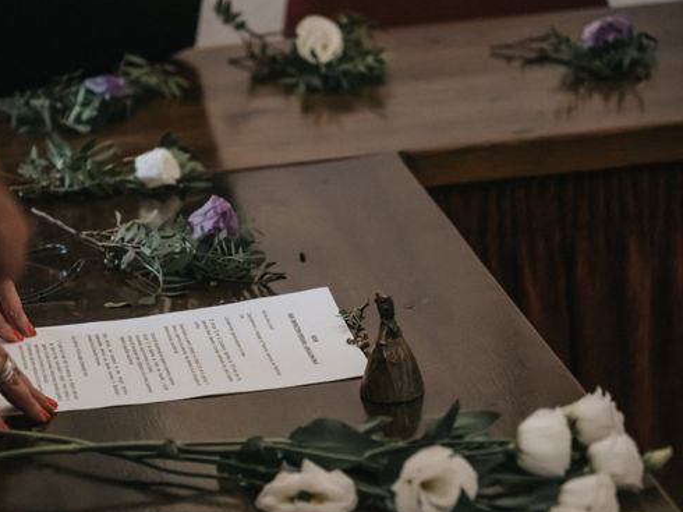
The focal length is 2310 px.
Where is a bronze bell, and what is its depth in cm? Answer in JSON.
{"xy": [390, 363], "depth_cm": 173.6}
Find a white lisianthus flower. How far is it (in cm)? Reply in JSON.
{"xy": [308, 494], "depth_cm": 159.5}
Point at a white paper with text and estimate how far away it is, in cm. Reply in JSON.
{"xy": [194, 353], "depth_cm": 188.5}
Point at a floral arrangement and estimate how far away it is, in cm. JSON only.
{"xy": [410, 472], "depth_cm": 155.1}
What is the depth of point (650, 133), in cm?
245.3
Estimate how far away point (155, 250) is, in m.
2.08
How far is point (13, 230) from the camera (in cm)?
128.4
